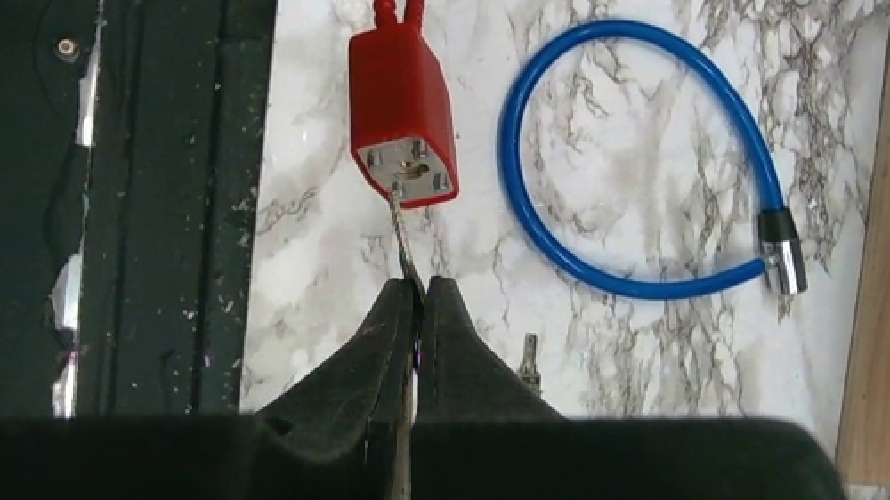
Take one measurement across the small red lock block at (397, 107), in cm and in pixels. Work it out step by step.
True size ~ 4.2 cm
Endpoints: (388, 25), (410, 207)
Apparent size = sqrt((410 - 388)**2 + (207 - 25)**2) = 183 px
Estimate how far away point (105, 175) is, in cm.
37.0
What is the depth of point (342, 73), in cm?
40.9
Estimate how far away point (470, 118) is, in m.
0.43
